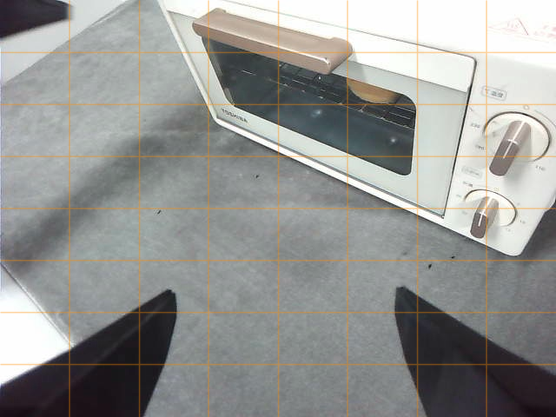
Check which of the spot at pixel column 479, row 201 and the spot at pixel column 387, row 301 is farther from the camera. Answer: spot at pixel column 387, row 301
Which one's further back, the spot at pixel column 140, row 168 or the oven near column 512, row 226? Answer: spot at pixel column 140, row 168
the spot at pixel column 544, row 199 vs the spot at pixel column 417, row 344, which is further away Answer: spot at pixel column 544, row 199
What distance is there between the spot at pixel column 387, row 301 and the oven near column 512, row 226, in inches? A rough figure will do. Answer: 5
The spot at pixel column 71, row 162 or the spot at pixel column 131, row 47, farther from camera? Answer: spot at pixel column 131, row 47
